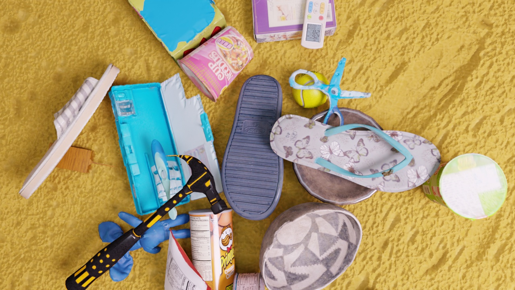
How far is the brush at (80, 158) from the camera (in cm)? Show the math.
Opposite edges: (62, 157), (111, 166)
Real size across the view ≈ 9.3 cm
Size in pixels = √((111 − 62)² + (166 − 157)²) = 50 px
Focal length ≈ 370 px
Distance = focal length × real size / size in pixels = 370 × 9.3 / 50 = 68.8 cm
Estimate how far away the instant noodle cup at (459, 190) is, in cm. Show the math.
Opposite edges: (422, 185), (507, 184)
Real size across the view ≈ 13.9 cm
Size in pixels = √((507 − 422)² + (185 − 184)²) = 85 px
Distance = focal length × real size / size in pixels = 370 × 13.9 / 85 = 60.5 cm
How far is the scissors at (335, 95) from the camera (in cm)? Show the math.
Opposite edges: (294, 71), (342, 125)
Real size across the view ≈ 11.7 cm
Size in pixels = √((342 − 294)² + (125 − 71)²) = 72 px
Distance = focal length × real size / size in pixels = 370 × 11.7 / 72 = 60.1 cm
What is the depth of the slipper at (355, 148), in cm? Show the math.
Opposite edges: (270, 142), (438, 168)
Real size across the view ≈ 26.1 cm
Size in pixels = √((438 − 270)² + (168 − 142)²) = 170 px
Distance = focal length × real size / size in pixels = 370 × 26.1 / 170 = 56.8 cm
